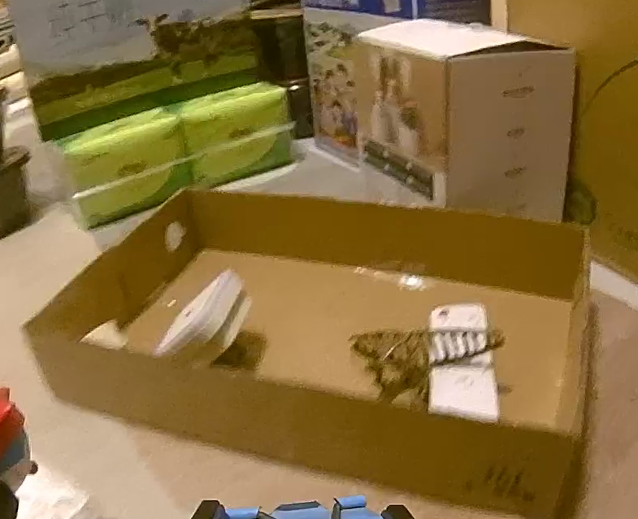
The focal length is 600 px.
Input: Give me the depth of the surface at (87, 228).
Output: 618mm
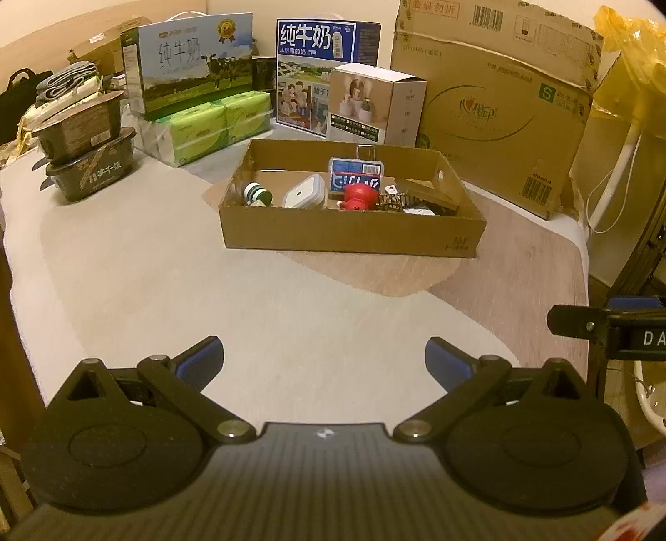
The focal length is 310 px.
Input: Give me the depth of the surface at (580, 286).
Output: 363mm
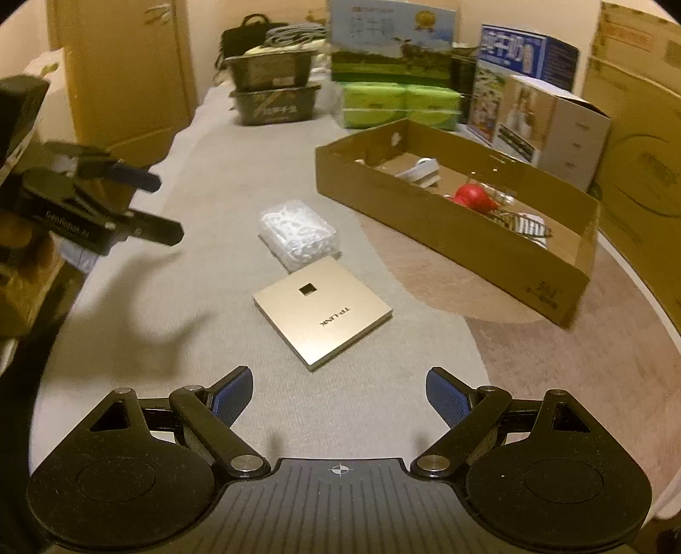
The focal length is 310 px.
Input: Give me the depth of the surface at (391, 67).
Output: 540mm
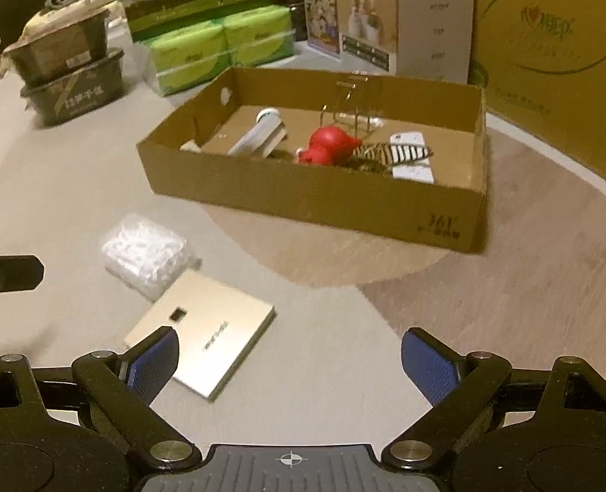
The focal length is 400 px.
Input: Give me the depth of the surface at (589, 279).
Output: 289mm
